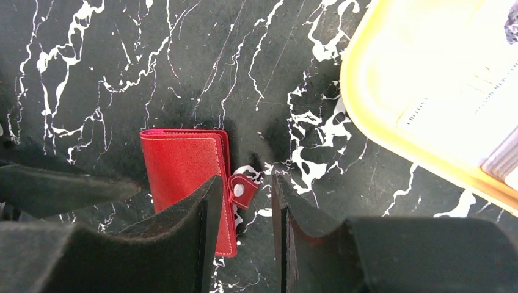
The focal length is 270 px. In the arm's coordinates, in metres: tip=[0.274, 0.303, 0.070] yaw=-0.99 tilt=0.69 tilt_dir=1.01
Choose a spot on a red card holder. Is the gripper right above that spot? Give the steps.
Red card holder: pixel (186, 154)
Going straight down, the gripper lands at: (272, 154)
Gap right in the image ~ -0.062 m
Gap up in the image ~ 0.000 m
Image right, in the arm's axes = (cos(yaw), sin(yaw)) = (cos(-0.99), sin(-0.99)) = (0.549, -0.836)
Image up, in the arm's axes = (-sin(yaw), cos(yaw)) = (0.836, 0.549)
Move = gap right * image right + gap up * image up = -0.062 * (0.549, -0.836) + 0.000 * (0.836, 0.549) = (-0.034, 0.052) m
Target = tip + move = (0.274, 0.303) + (-0.034, 0.052) = (0.240, 0.355) m
Distance to move = sqrt((-0.034)**2 + 0.052**2) = 0.062 m
Lined up (within 0.02 m)? 0.062 >= 0.02, so no
